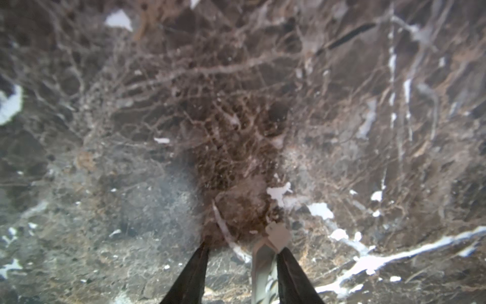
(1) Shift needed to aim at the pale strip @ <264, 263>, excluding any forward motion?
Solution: Right by 1.3 cm, down by 0.2 cm.
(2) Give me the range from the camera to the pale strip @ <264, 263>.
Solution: 9.2 cm.
